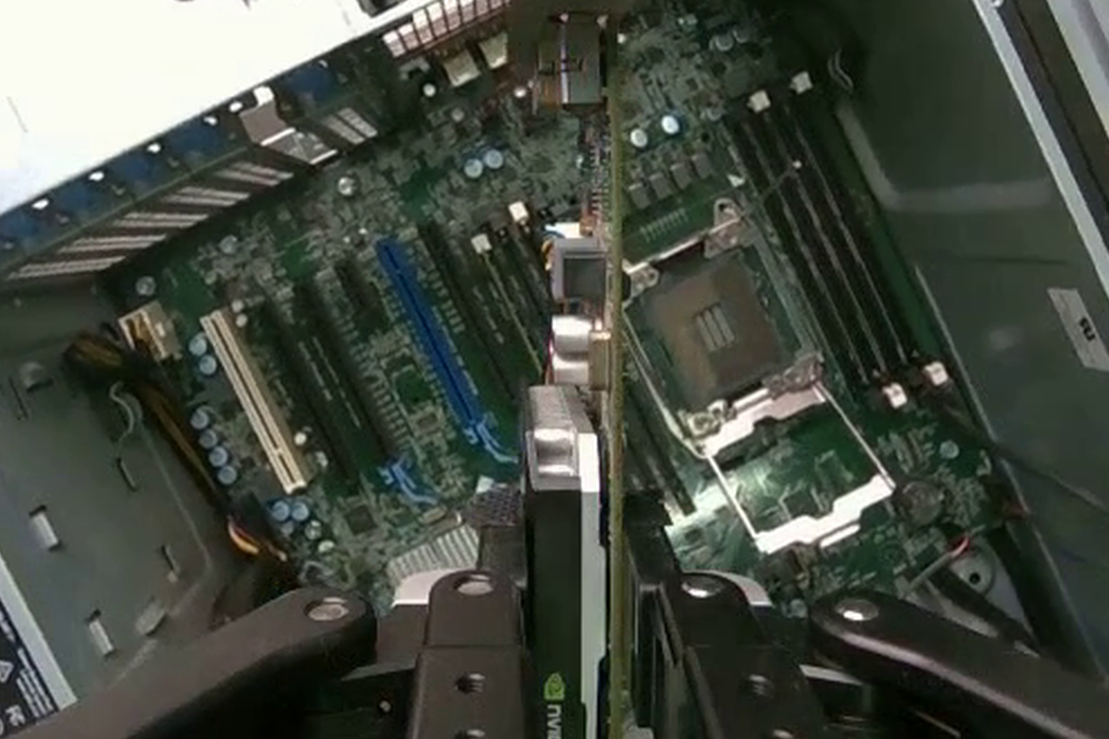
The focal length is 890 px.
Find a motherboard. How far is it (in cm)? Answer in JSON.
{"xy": [349, 329], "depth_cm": 39.7}
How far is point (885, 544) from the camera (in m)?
0.404
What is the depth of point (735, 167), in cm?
39.9
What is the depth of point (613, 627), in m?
0.131
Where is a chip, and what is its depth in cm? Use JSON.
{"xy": [708, 317], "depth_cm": 39.9}
